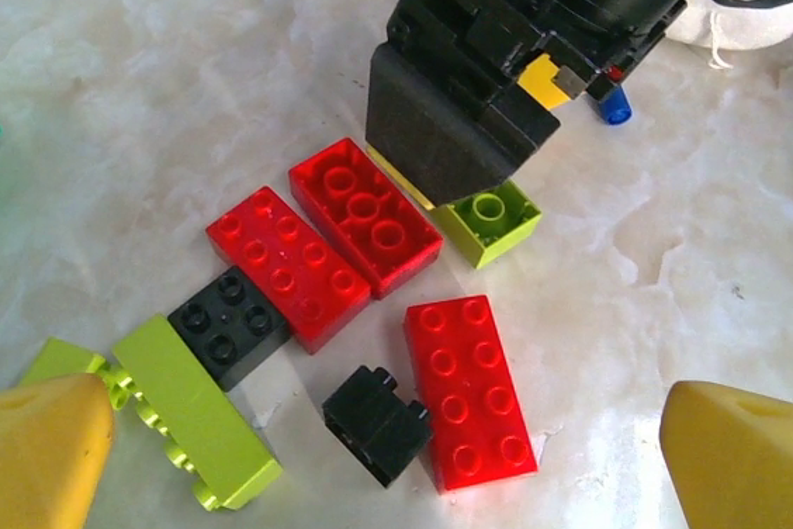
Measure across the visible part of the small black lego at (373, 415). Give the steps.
Physical size ≈ 3.1 cm
Opposite edges: (342, 384), (413, 456)
Size in the image = sqrt((413 - 342)^2 + (456 - 384)^2) = 101 px
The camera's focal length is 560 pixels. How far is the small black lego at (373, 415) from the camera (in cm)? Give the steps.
Distance = focal length * physical size / size in the image = 560 * 3.1 / 101 = 17.2 cm
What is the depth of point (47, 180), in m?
0.250
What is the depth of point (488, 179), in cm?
17.6
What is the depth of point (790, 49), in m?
0.320
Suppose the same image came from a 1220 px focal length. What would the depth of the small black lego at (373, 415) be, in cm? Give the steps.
Distance = focal length * physical size / size in the image = 1220 * 3.1 / 101 = 37.4 cm
